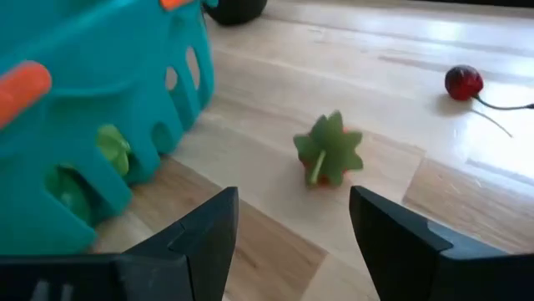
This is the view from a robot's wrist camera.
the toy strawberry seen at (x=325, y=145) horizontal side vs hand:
right
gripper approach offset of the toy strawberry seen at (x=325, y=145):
42 millimetres
